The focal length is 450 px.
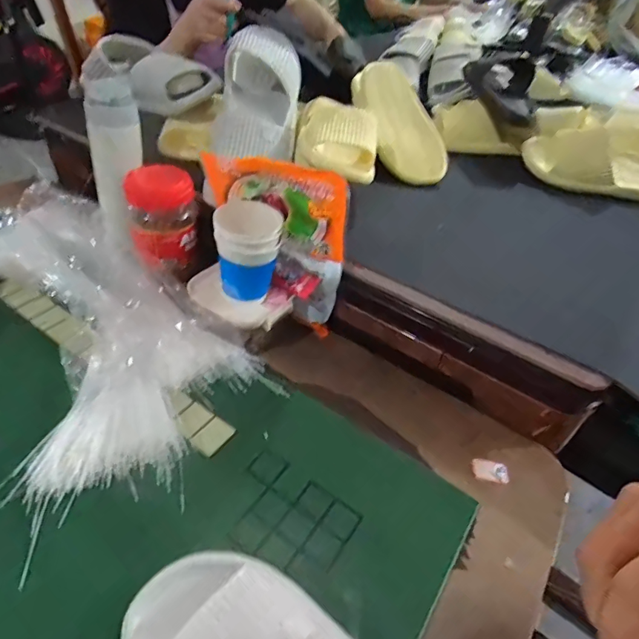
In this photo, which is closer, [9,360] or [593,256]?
[9,360]

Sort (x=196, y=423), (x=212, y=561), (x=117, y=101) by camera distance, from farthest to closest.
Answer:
(x=117, y=101), (x=196, y=423), (x=212, y=561)

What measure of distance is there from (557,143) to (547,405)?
1.641ft

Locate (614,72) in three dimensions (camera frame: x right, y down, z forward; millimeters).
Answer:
(852, -714, 1301)

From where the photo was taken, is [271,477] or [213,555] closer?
[213,555]

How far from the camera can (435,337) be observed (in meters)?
0.523

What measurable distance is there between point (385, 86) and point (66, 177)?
60.2 centimetres

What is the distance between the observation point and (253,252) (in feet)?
1.573

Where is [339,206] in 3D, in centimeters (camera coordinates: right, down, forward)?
(2.0, -11.8, 46.8)

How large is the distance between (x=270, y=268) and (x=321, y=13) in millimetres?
936

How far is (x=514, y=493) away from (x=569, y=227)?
2.103ft

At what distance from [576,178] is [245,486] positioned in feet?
2.437

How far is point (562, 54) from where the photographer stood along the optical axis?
5.628 feet

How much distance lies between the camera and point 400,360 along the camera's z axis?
570 mm

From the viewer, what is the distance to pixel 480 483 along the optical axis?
17.98 inches

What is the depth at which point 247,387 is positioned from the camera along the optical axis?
50.8cm

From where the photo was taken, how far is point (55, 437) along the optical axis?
0.417 meters

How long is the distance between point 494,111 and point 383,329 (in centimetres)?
49.7

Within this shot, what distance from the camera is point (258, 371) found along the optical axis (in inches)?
20.36

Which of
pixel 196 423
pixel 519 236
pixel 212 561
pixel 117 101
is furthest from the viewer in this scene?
pixel 519 236

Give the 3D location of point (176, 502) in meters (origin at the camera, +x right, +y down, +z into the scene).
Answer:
(-0.128, 0.164, 0.404)

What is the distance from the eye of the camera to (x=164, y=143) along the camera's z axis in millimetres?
706

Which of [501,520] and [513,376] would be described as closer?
[501,520]
